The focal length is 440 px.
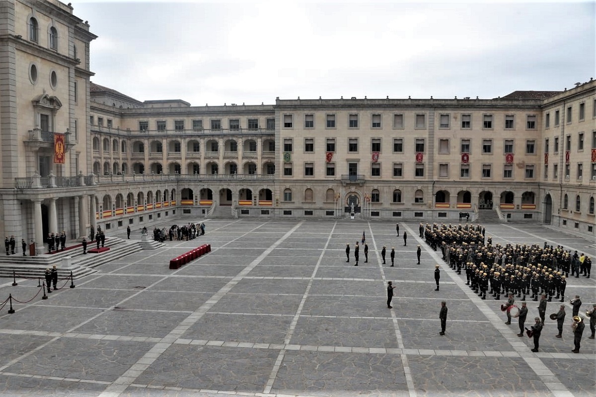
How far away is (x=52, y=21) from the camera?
1423 inches

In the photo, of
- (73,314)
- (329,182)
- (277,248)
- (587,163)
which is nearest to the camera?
(73,314)

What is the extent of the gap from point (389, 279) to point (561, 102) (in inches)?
1644

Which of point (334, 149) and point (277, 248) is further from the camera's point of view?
point (334, 149)

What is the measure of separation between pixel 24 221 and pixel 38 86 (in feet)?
34.9

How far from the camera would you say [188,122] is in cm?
7250

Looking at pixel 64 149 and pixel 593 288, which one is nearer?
pixel 593 288

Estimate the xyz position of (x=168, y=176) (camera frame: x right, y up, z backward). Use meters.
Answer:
(-19.65, 3.31, -67.00)

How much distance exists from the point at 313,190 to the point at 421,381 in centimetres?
5237

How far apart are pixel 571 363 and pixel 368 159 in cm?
5079

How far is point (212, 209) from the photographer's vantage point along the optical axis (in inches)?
2662

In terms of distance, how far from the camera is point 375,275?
100 feet

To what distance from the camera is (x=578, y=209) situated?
167ft

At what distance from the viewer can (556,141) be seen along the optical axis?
57.6 meters

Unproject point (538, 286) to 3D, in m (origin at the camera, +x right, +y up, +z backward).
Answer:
(13.45, -4.95, -24.81)

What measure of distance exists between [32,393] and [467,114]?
6229 cm

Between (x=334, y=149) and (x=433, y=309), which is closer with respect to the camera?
(x=433, y=309)

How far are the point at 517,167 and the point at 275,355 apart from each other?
57600mm

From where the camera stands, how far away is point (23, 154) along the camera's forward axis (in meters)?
33.7

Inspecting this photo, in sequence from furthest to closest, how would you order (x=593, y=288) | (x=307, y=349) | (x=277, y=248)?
(x=277, y=248) > (x=593, y=288) > (x=307, y=349)

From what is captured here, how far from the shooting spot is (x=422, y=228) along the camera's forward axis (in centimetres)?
4912

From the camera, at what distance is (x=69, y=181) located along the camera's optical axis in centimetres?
3709

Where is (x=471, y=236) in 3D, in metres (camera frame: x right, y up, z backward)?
(16.09, -3.55, -41.16)
